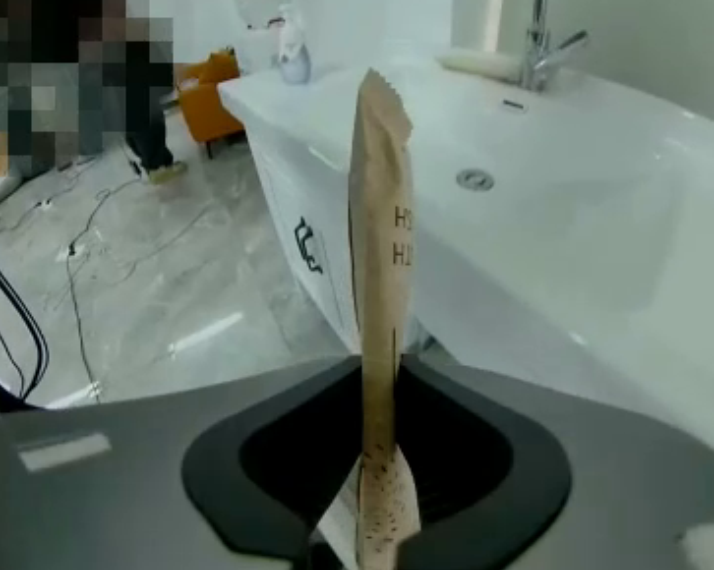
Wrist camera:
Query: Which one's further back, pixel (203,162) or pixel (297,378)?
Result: Pixel (203,162).
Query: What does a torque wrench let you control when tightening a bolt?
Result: The tightening torque applied
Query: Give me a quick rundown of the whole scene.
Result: A gripper in the foreground is holding a slim brown paper packet upright beside a white sink with a chrome faucet. Behind it there's a shiny marble-look floor with loose cables, an orange chair and a spray bottle on the counter. The upper left corner is pixelated, with someone's leg and shoe showing below it.
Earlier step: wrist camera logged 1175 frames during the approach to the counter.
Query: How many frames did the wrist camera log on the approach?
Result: It logged 1175 frames.
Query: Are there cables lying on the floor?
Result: Yes, dark cables run across the floor on the left.
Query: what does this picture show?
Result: A gripper holding a narrow brown paper packet next to a white sink with a chrome faucet.
